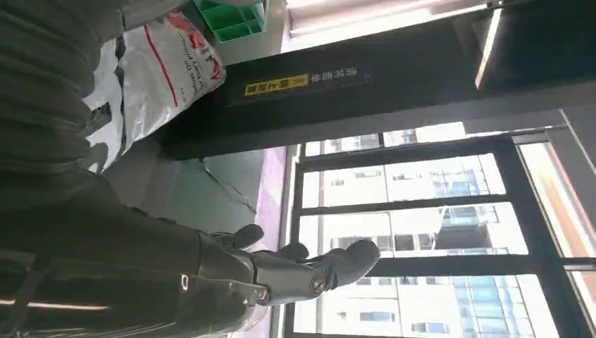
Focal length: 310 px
Prompt: From where this photo was taken, how far away is pixel (478, 19), in inches?
Response: 15.5 inches

